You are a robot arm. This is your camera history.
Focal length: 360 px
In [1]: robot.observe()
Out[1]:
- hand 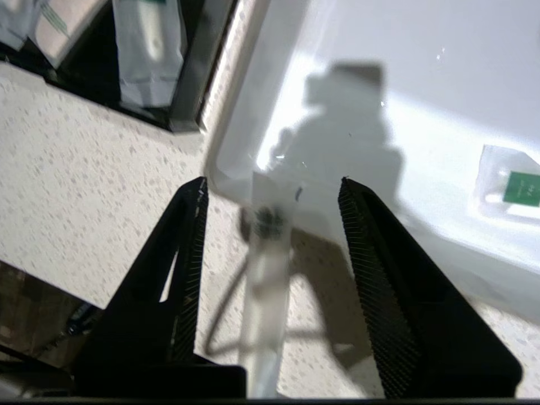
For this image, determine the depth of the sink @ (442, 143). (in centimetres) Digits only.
24.0
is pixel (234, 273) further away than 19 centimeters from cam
Yes.
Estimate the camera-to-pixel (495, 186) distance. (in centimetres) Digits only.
23.8
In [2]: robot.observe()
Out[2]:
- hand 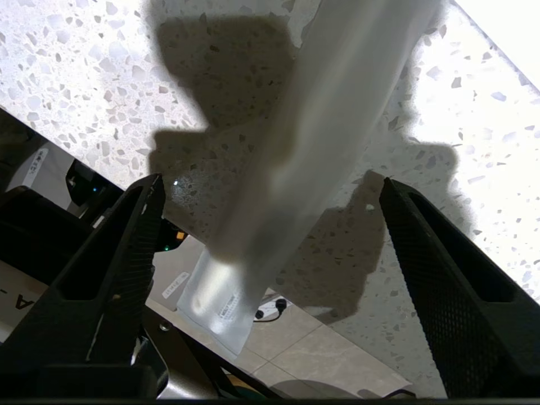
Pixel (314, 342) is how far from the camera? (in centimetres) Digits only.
143.2
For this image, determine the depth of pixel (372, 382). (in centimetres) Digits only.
151.6
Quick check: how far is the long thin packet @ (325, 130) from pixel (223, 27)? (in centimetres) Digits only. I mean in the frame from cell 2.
4.9
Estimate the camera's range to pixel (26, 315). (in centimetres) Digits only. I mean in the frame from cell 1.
66.7
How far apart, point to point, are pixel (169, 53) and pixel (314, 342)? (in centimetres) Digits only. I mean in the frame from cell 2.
145.2
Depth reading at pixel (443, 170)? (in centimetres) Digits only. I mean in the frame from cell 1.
24.3
